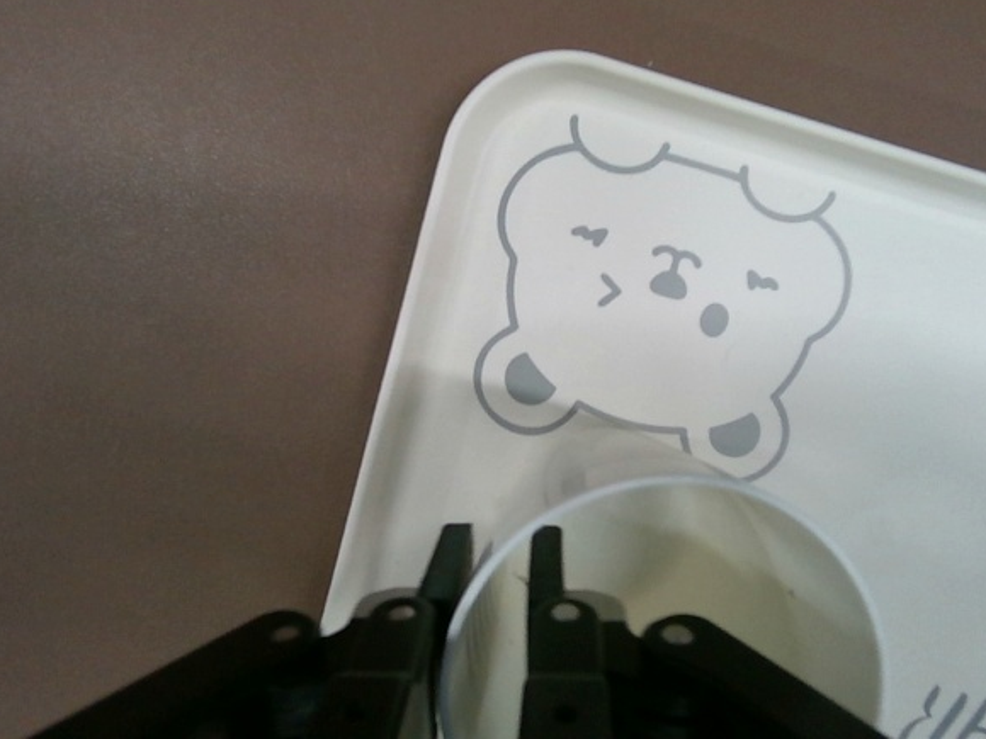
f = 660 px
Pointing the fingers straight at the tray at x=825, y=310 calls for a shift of 9.3cm right and 6.8cm up.
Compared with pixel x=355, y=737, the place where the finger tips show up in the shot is higher.
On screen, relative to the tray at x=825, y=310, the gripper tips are lower.
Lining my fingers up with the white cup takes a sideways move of 4.7cm right.
